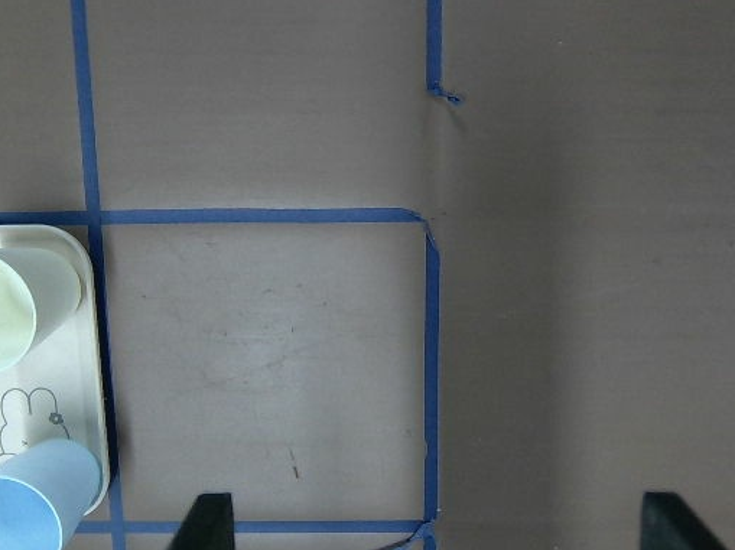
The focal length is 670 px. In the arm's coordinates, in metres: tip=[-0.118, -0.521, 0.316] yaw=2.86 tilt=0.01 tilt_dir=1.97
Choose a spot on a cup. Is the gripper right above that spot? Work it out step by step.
Cup: pixel (10, 521)
Spot straight below the gripper: (410, 291)
Offset right in the image: about -0.283 m
Offset up in the image: about -0.154 m
Image right, in the arm's axes = (cos(yaw), sin(yaw)) = (cos(2.86), sin(2.86)) = (-0.961, 0.278)
Image up, in the arm's axes = (-sin(yaw), cos(yaw)) = (-0.278, -0.961)
Move = offset right * image right + offset up * image up = -0.283 * (-0.961, 0.278) + (-0.154) * (-0.278, -0.961) = (0.315, 0.069) m
New position = tip + move = (-0.118, -0.521) + (0.315, 0.069) = (0.197, -0.452) m
Length of the move = sqrt(0.315^2 + 0.069^2) = 0.322 m
Lined up (within 0.02 m)? 0.322 >= 0.02, so no
